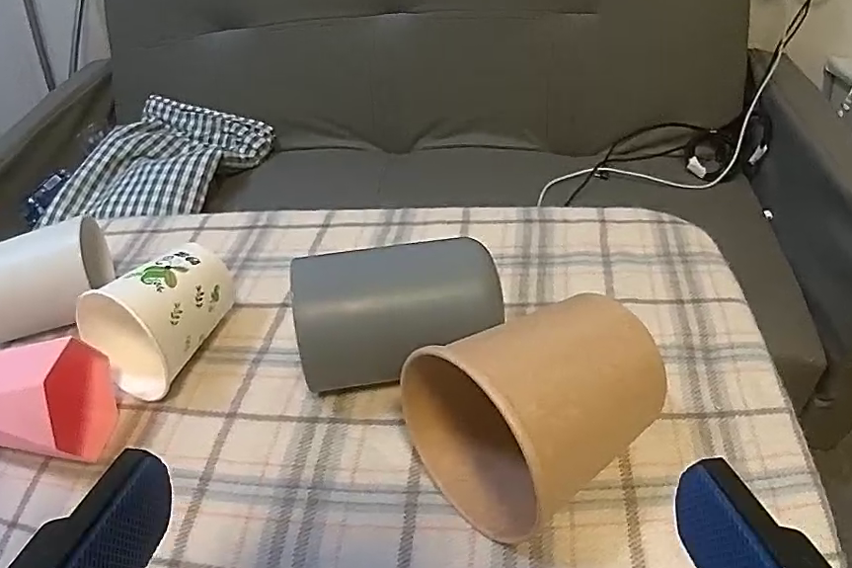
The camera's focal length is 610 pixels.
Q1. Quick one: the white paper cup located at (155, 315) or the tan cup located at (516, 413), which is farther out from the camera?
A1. The white paper cup

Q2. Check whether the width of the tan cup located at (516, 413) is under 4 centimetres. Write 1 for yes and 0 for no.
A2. 0

